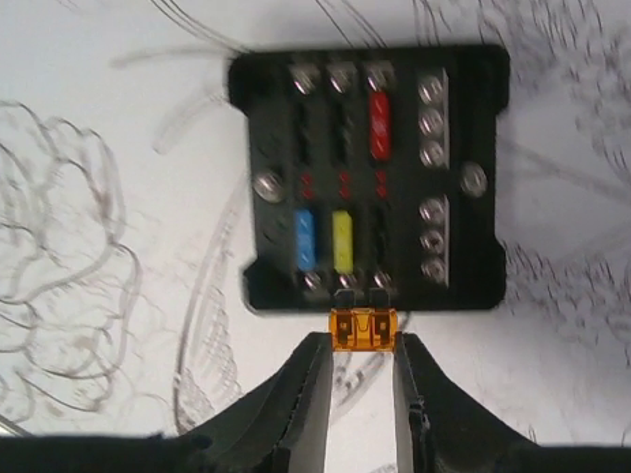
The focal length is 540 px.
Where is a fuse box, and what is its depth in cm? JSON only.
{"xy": [371, 141], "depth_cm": 17.4}
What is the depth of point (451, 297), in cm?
18.4
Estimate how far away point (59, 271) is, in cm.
21.8
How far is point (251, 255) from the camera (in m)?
0.21
